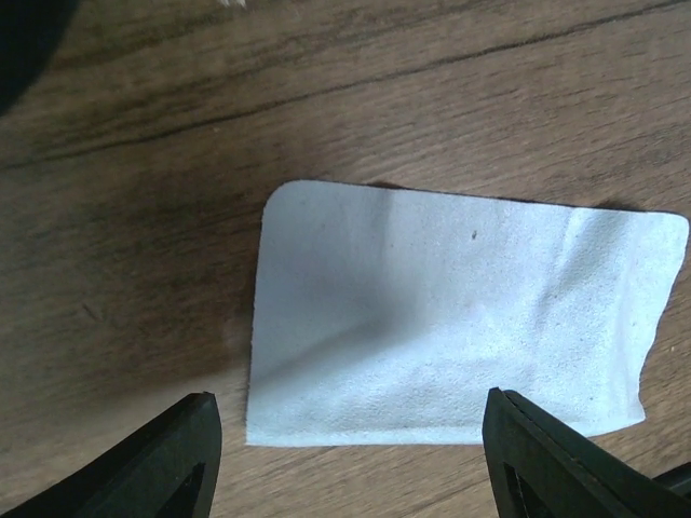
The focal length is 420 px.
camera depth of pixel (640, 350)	5.7 inches
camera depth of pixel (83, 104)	3.3 inches
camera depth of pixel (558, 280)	4.9 inches
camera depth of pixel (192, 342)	4.2 inches
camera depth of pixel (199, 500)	3.2 inches
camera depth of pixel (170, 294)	3.9 inches
